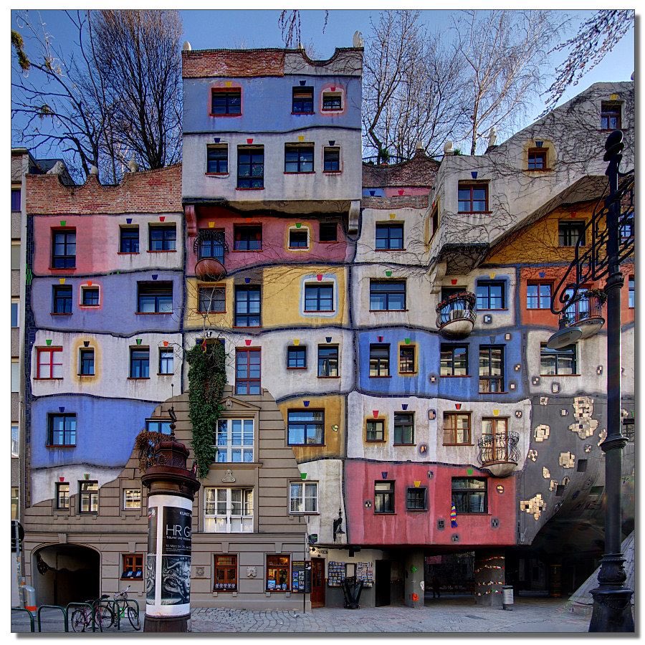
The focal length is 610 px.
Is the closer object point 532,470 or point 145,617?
point 145,617

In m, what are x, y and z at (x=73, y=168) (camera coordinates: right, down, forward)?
(-5.48, -3.38, 13.38)

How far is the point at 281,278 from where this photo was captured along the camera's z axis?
13.3m

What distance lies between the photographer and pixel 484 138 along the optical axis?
40.5ft

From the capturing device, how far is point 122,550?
1237 cm

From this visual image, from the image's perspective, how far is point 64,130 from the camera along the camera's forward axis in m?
11.9

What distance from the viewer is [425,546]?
510 inches

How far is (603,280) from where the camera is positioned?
41.9 ft

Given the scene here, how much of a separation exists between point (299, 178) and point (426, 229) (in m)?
3.03

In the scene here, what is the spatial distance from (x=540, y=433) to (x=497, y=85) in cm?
700

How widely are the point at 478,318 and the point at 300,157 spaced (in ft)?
17.1

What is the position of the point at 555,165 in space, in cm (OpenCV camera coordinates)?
(474, -320, 1238)

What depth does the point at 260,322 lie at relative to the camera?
43.2 feet

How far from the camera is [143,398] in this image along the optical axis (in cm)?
1284

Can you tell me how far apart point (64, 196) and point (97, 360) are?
3.69m

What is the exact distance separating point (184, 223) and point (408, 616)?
30.6ft

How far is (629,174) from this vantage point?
11.0 metres

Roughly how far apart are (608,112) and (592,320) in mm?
4118

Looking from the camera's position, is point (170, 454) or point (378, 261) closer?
point (170, 454)

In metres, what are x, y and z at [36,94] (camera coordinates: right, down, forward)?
(-5.05, -4.03, 10.74)

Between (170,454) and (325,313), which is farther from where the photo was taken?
(325,313)
